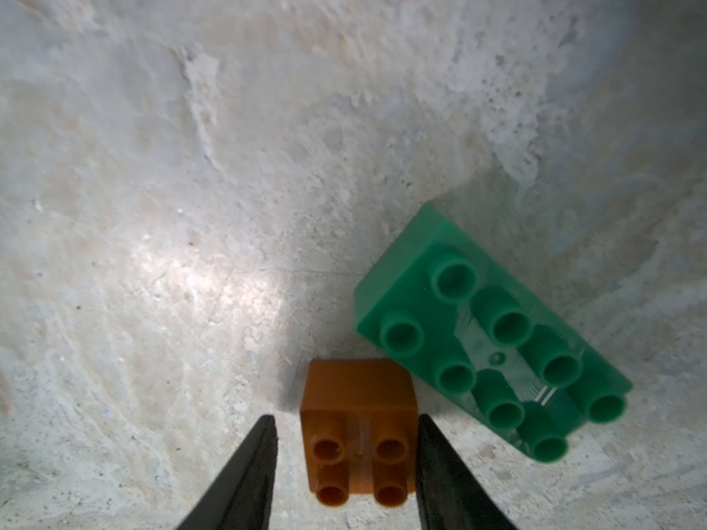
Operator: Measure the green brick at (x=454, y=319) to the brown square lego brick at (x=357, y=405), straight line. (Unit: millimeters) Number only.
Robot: 33
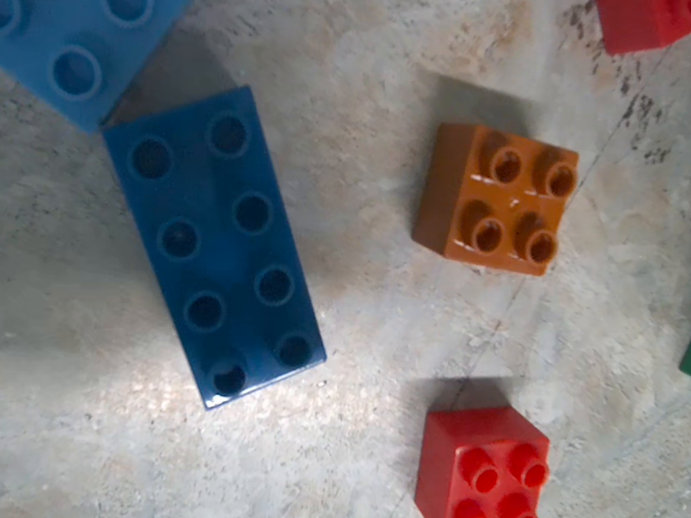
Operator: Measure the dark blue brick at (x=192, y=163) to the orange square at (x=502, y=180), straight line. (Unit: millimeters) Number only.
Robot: 75
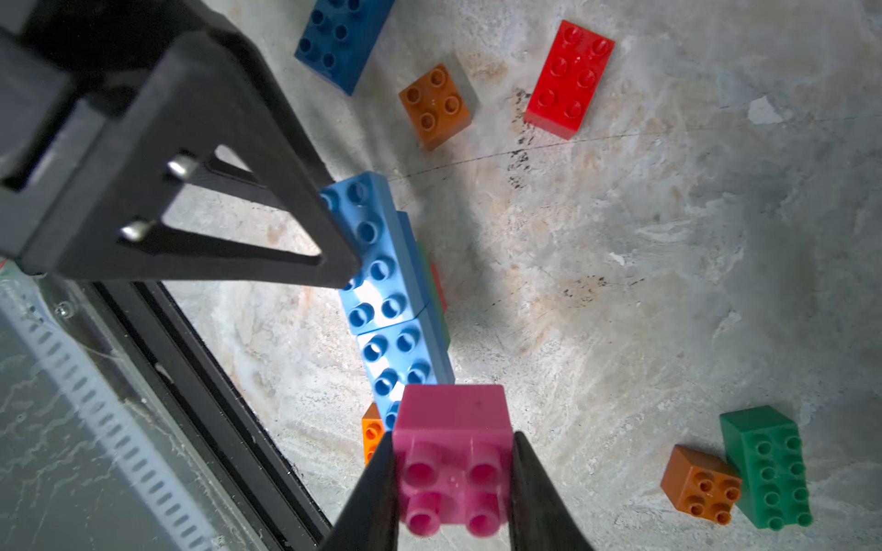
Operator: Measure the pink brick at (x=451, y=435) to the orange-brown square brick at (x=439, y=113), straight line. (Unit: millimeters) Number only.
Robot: 164
